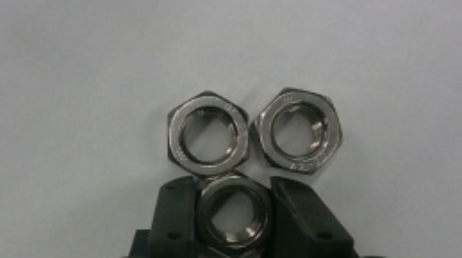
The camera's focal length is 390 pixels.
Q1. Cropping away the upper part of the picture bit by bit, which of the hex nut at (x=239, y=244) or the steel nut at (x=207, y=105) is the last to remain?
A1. the hex nut

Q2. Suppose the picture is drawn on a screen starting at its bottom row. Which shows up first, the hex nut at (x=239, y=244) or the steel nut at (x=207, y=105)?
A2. the hex nut

